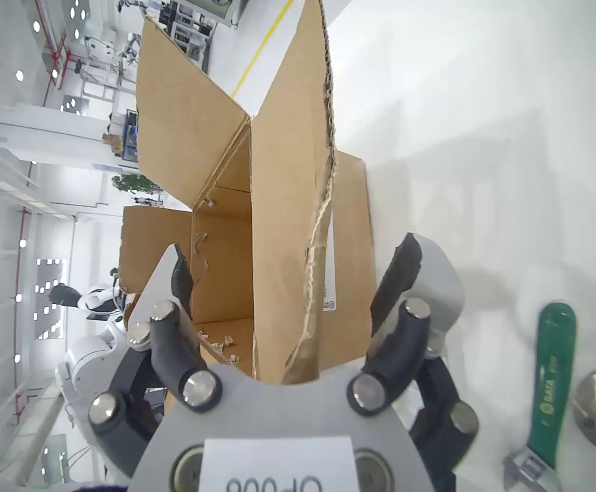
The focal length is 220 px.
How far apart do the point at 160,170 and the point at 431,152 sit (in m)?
0.38

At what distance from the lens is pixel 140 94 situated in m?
0.24

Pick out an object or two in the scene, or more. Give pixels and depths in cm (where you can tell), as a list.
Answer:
- wrench (551, 369)
- white sticker (274, 467): 4.2 cm

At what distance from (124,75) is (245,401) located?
6.09m

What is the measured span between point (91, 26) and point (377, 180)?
740.3cm

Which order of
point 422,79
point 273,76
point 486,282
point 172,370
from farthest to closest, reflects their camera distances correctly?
1. point 273,76
2. point 422,79
3. point 486,282
4. point 172,370

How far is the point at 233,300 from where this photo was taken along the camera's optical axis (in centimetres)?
45.3

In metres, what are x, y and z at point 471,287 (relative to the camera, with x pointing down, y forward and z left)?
(0.045, 0.181, -0.154)

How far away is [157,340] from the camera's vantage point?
7.0cm

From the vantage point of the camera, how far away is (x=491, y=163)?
0.570 ft

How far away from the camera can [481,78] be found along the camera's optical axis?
0.589ft

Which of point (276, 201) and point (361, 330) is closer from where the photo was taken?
point (276, 201)

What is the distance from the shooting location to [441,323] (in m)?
0.08

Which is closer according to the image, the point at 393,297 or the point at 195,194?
the point at 393,297

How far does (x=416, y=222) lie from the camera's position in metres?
0.23

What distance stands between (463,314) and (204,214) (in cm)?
42.3

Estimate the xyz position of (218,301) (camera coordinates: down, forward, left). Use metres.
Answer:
(0.130, 0.436, 0.144)

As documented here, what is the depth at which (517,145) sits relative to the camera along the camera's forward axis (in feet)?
0.52
